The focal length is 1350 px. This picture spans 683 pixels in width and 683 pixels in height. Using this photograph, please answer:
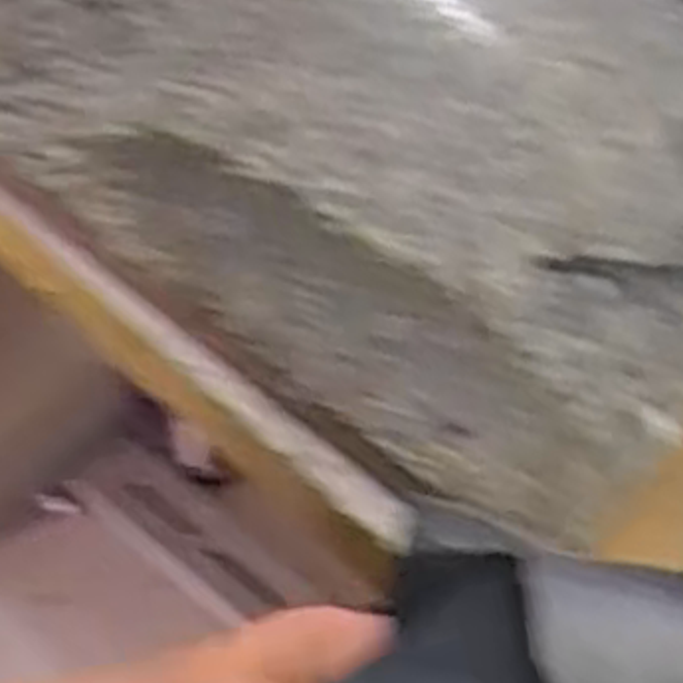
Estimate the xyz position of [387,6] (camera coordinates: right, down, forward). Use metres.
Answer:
(0.019, -0.140, 0.570)

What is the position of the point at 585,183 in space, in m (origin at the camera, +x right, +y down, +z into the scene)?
(0.093, -0.060, 0.512)

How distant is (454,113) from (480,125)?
0.046 feet

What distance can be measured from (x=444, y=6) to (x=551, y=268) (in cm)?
15.2

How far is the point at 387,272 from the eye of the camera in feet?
1.57

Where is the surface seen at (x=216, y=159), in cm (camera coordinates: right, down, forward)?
(-4.6, -6.8, 51.0)

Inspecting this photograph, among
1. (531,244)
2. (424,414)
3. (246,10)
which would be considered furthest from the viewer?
(246,10)

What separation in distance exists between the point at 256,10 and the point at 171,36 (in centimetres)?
3.9

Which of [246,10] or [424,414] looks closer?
[424,414]

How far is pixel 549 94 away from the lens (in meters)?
0.54

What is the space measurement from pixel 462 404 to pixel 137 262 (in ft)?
0.43

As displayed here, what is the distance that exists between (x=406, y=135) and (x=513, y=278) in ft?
0.28

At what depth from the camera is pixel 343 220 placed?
1.632 feet

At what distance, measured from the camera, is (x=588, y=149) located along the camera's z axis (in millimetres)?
523

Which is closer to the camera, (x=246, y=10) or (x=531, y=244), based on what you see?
(x=531, y=244)

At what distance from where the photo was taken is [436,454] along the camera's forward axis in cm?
43.7

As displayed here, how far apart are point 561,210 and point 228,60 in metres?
0.15

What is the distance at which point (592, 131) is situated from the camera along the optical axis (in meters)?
0.53

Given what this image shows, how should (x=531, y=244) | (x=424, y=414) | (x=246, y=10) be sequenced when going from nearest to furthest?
(x=424, y=414) → (x=531, y=244) → (x=246, y=10)

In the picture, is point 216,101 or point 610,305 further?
point 216,101

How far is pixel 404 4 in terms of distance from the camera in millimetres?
573

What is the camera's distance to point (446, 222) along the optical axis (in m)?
0.50

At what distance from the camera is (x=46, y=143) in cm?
51.8
